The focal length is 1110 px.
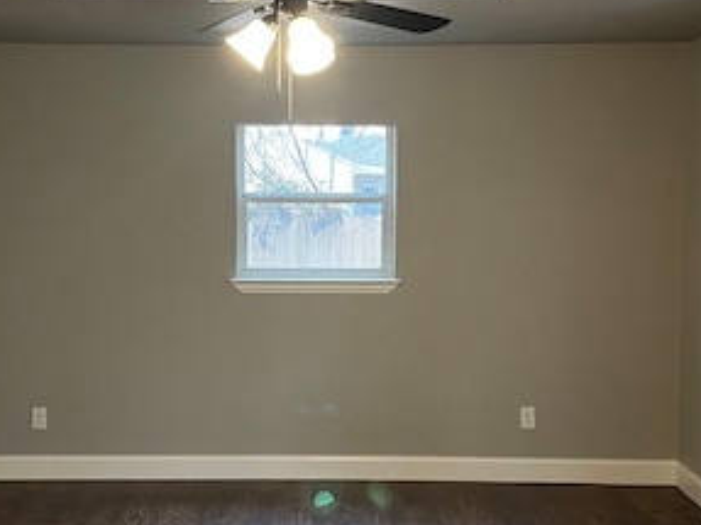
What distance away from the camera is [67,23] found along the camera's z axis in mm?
5395

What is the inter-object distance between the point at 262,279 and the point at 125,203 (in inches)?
34.4

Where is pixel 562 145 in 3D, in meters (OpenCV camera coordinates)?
(1.17, -0.65, 6.24)

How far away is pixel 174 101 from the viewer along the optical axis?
6.17 meters

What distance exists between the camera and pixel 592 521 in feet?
18.1

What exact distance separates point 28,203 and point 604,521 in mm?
3502

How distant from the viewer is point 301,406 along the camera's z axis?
6.27 m

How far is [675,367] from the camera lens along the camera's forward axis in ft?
20.6

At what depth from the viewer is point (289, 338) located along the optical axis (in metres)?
6.24

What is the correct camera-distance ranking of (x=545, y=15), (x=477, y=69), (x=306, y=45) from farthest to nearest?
(x=477, y=69)
(x=545, y=15)
(x=306, y=45)

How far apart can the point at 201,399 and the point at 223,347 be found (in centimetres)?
32

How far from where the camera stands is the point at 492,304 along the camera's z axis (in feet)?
20.6

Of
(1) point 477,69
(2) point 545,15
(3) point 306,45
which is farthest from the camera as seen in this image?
(1) point 477,69

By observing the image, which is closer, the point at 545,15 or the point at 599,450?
the point at 545,15

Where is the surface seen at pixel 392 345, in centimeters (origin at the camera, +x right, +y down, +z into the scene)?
(23, 47, 627)

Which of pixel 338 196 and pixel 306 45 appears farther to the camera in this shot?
pixel 338 196

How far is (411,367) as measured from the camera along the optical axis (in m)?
6.28

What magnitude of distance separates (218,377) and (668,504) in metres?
2.51

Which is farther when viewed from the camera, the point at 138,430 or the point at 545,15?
the point at 138,430

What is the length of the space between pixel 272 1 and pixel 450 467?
350 cm

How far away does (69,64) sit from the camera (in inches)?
241

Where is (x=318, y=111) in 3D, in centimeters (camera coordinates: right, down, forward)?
(-18, -84, 620)

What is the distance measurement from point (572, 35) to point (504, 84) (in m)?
0.51
